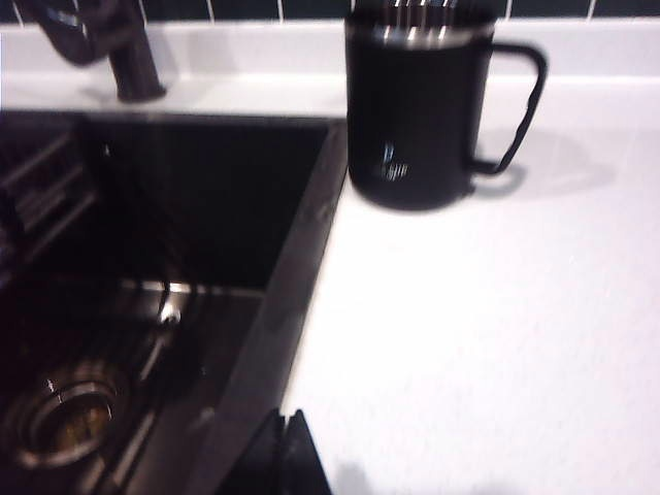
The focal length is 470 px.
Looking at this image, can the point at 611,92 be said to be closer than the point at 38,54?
Yes

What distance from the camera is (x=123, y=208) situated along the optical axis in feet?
1.620

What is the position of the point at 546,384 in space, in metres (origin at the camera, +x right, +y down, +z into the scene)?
(0.088, 0.058, 0.197)

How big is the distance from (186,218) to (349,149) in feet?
0.819

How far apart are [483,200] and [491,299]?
94mm

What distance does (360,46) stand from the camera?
0.819ft

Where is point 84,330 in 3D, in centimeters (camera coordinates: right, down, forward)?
(-26.8, 9.0, 50.3)

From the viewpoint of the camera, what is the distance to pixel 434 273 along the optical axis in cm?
25.5

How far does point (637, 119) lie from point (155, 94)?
455 mm

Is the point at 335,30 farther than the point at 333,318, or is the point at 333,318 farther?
the point at 335,30

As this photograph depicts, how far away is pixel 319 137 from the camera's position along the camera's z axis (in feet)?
1.350

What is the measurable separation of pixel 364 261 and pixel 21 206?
309 mm

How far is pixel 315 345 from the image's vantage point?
0.219m

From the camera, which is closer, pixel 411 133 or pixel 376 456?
pixel 376 456

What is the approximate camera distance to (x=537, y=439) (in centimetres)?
17.8

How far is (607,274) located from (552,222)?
50mm

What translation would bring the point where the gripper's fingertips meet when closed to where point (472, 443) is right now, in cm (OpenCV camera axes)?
(6.1, 3.8, 8.2)

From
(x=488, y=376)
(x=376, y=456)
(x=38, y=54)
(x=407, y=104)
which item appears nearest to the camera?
(x=376, y=456)

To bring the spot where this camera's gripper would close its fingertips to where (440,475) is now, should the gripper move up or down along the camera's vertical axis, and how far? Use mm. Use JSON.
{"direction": "down", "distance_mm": 45}

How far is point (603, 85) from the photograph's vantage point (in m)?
0.466

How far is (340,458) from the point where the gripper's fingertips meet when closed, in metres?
0.091

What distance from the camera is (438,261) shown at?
26.3 centimetres

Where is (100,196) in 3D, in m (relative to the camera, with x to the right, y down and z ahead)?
(-0.234, -0.049, 0.469)

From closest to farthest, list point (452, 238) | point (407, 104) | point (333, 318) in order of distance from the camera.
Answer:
point (333, 318)
point (407, 104)
point (452, 238)

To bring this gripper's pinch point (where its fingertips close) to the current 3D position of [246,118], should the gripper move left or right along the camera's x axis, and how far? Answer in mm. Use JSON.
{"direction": "left", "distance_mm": 72}

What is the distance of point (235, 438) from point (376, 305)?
0.094 metres

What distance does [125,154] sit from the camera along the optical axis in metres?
0.455
